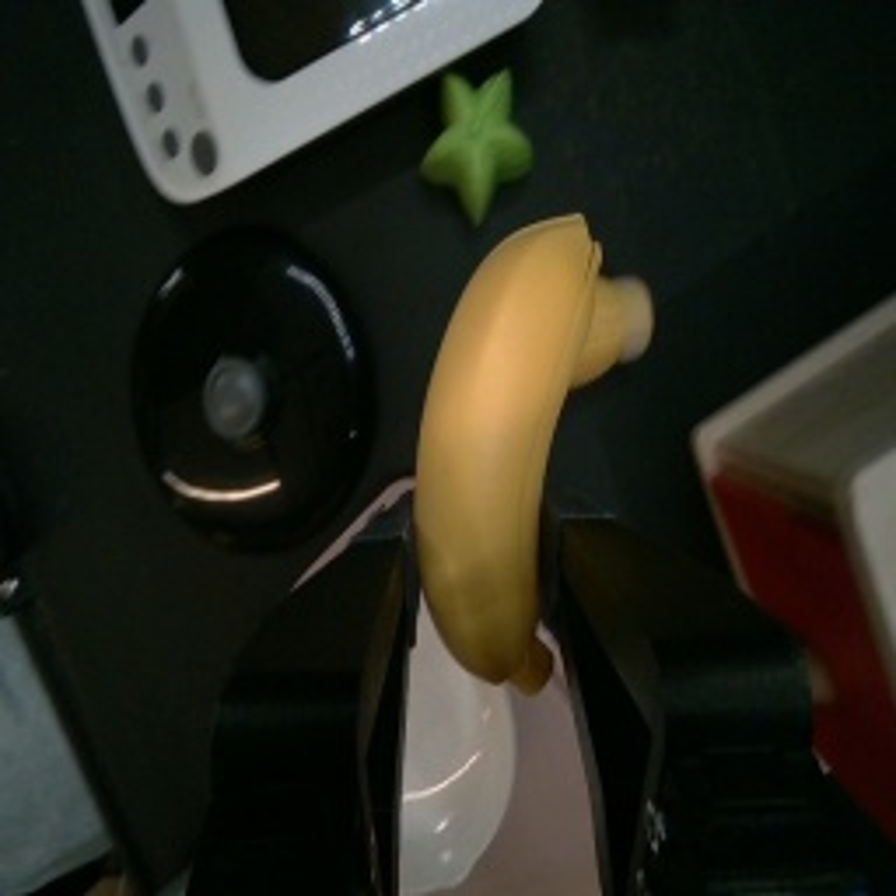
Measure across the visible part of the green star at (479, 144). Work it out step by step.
Actual size ≈ 4.0 cm
Edge pixels: (439, 134), (531, 158)
Apparent size = √((531 - 439)² + (158 - 134)²) = 95 px
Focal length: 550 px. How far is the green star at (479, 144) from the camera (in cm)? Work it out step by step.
Distance from the camera = focal length × actual size / apparent size = 550 × 4.0 / 95 = 23.2 cm
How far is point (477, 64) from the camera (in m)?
0.247
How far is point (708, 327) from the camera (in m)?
0.260
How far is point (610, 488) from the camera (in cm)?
26.3
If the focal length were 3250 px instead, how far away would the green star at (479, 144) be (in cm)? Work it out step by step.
Distance from the camera = focal length × actual size / apparent size = 3250 × 4.0 / 95 = 136.8 cm
